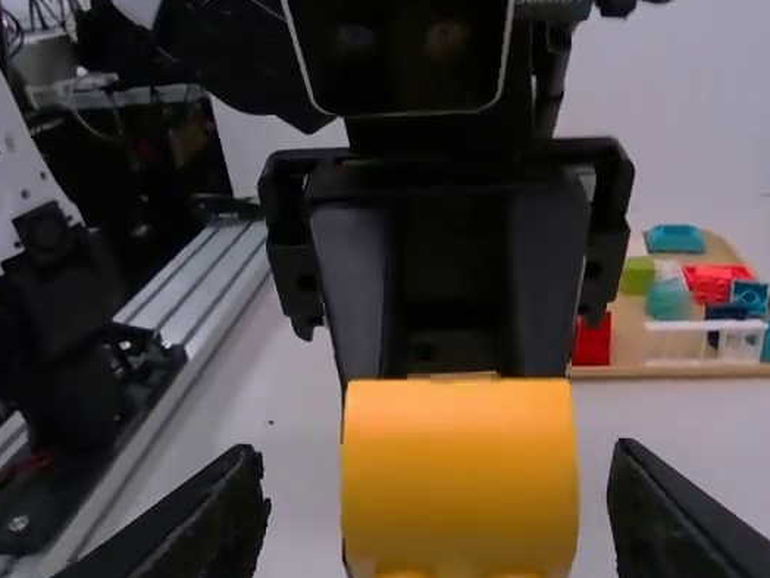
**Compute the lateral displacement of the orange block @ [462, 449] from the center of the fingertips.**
Right by 0.003 metres.

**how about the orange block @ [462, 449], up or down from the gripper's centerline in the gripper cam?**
Up.

